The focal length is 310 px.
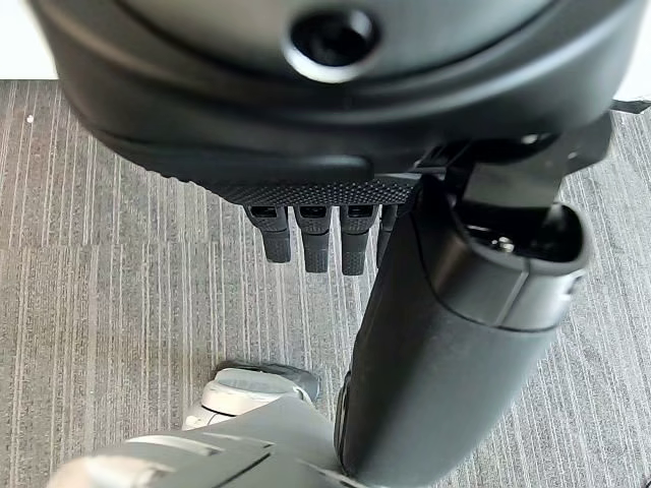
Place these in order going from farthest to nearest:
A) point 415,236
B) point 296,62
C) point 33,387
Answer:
point 33,387 > point 415,236 > point 296,62

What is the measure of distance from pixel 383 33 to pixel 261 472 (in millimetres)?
131

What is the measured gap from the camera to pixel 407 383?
73 mm

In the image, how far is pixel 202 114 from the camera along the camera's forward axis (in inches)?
1.81

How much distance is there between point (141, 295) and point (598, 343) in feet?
2.926

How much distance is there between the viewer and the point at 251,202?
0.099 m

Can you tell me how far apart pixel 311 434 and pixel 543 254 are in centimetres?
13.8

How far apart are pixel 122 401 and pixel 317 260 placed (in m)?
0.508

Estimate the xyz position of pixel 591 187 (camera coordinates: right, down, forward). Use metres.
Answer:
(0.611, -0.171, 0.752)

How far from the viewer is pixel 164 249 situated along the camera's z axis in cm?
53.4

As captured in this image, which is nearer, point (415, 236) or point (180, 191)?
point (415, 236)

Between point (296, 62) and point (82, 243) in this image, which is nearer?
point (296, 62)

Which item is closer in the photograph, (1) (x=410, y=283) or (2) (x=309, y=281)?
(1) (x=410, y=283)

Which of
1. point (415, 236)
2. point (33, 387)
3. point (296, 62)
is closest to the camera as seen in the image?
point (296, 62)

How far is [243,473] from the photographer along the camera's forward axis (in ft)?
0.354

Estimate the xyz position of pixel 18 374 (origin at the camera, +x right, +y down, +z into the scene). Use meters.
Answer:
(-0.508, 0.184, 0.477)

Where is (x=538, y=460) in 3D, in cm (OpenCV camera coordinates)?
(38.0, 38.9, 59.3)

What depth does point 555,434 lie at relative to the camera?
1.977 ft

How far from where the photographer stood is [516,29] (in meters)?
0.041

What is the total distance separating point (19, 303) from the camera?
49.4 centimetres

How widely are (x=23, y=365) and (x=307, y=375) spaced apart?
0.449 meters

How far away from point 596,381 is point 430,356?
79.1 centimetres

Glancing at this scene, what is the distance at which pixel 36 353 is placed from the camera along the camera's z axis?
1.592ft
